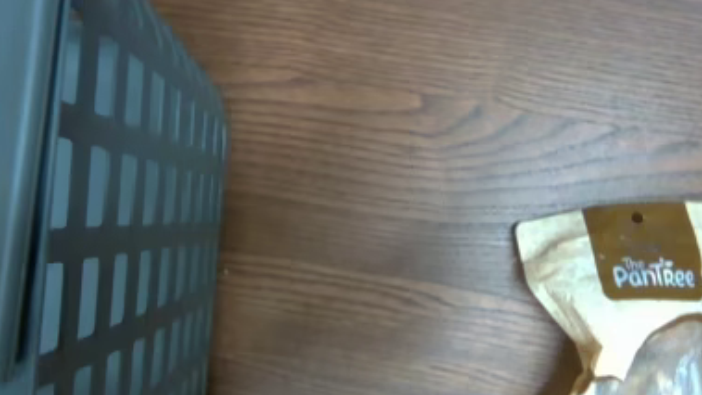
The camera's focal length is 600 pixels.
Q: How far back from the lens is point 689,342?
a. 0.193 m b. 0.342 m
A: b.
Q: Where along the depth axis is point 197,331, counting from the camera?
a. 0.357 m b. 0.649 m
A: a.
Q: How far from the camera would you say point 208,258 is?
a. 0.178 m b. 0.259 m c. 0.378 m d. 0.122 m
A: c.
